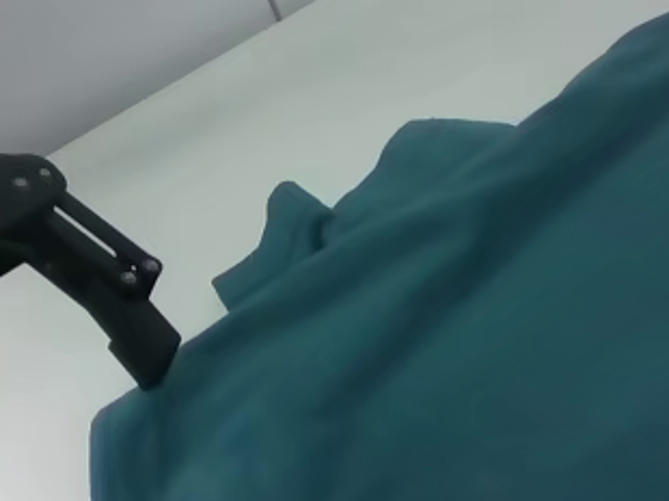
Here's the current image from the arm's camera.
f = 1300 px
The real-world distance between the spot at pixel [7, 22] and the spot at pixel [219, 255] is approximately 11 inches.
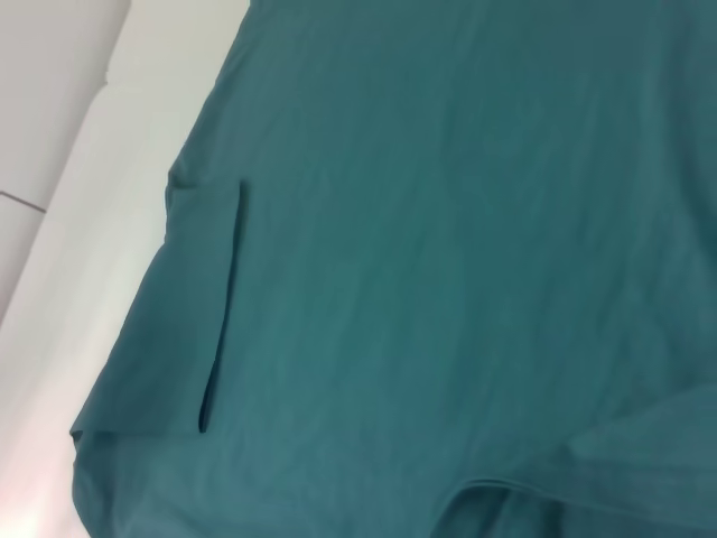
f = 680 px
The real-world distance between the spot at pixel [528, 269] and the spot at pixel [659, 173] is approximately 3 inches.
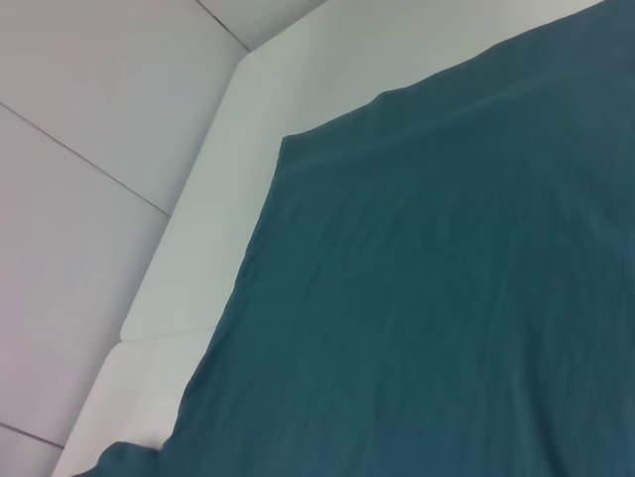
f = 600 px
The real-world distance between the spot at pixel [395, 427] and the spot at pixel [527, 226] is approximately 7 inches.
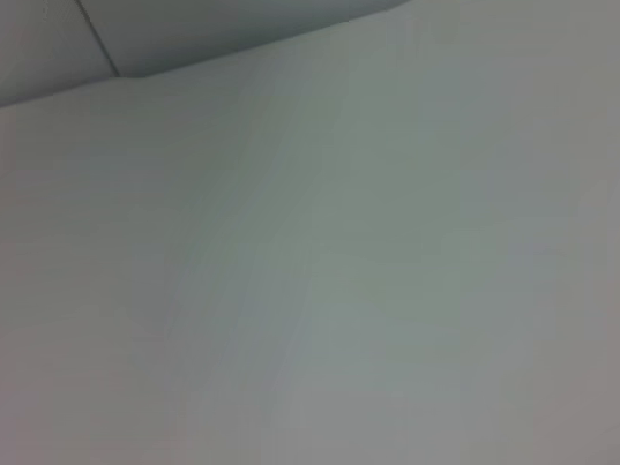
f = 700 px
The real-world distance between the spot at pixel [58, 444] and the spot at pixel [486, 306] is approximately 11 inches.
